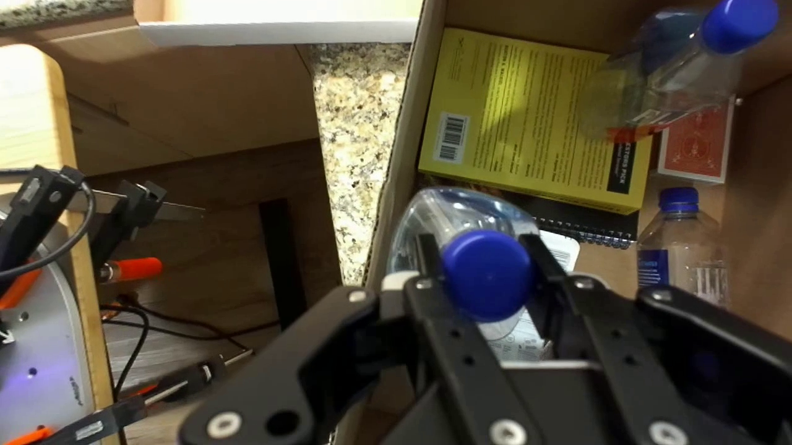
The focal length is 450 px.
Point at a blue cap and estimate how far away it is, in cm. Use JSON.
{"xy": [488, 281], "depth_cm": 14.9}
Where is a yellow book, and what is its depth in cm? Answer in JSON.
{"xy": [525, 117], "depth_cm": 42.2}
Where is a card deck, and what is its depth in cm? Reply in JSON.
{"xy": [697, 142], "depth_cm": 43.7}
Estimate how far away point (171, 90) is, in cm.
78.8
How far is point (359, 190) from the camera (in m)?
0.468
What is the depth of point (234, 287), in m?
1.326
